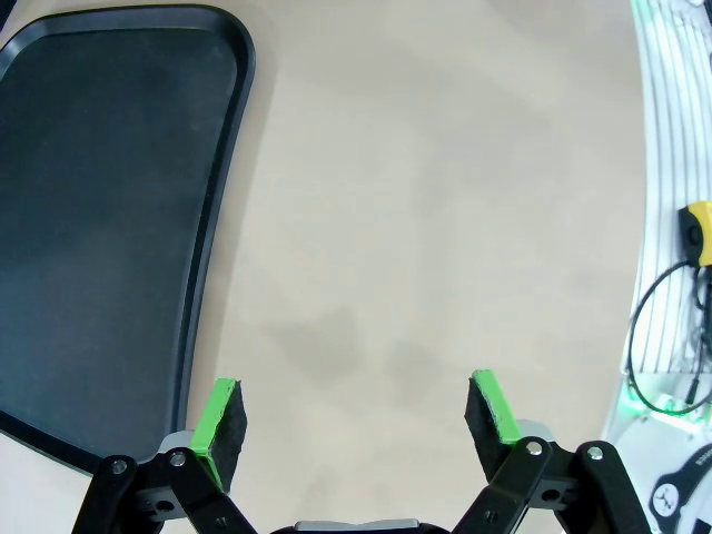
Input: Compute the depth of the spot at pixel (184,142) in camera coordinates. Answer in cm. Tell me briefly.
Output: Roughly 23.8 cm from the viewpoint.
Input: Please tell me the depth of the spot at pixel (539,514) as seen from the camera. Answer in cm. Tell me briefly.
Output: Approximately 26.0 cm.
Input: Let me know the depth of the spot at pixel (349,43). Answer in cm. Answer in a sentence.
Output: That's 24.6 cm.
